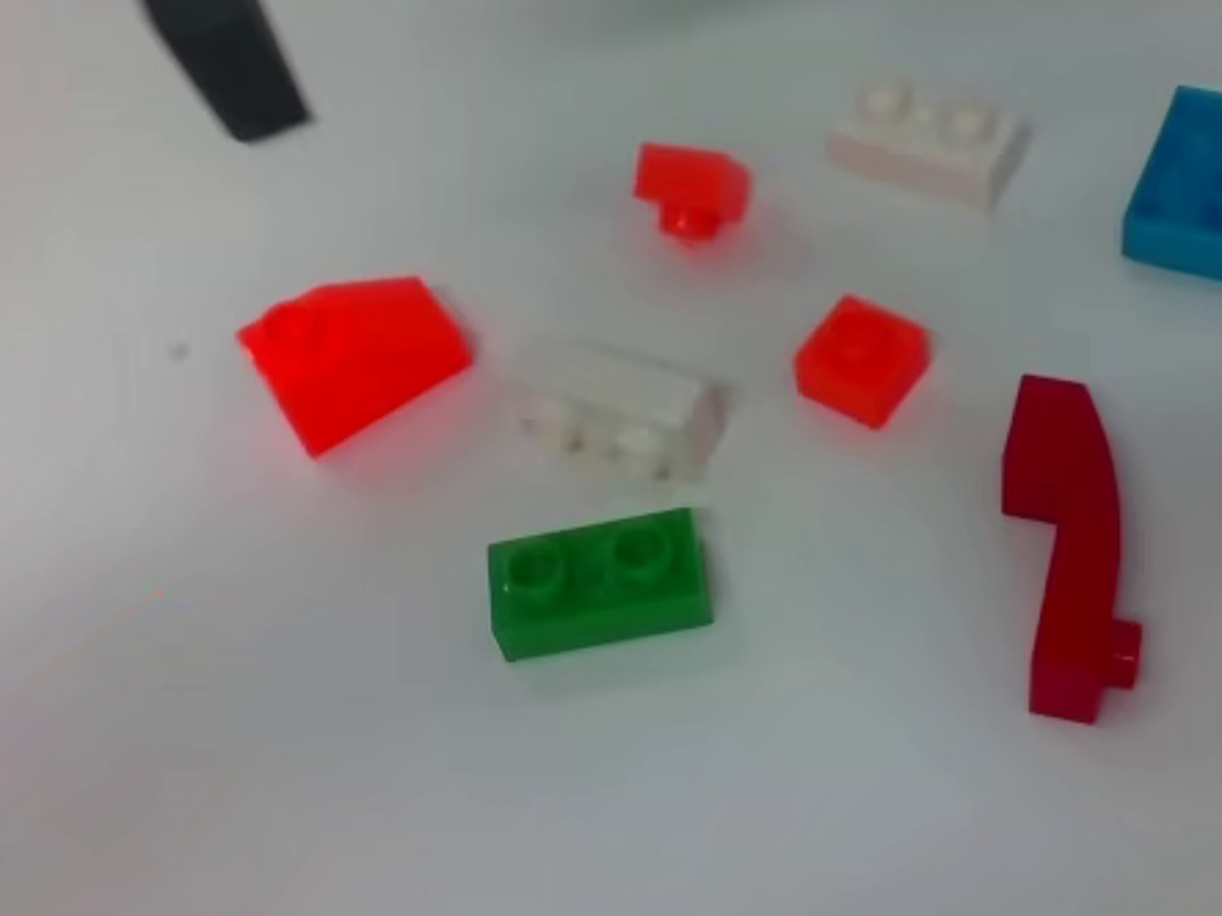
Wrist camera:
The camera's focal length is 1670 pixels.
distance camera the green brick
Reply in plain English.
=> Looking through the camera, the green brick is about 24.1 cm away.
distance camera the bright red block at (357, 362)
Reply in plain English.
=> Looking through the camera, the bright red block at (357, 362) is about 26.7 cm away.
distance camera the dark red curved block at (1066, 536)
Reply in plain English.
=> Looking through the camera, the dark red curved block at (1066, 536) is about 23.1 cm away.
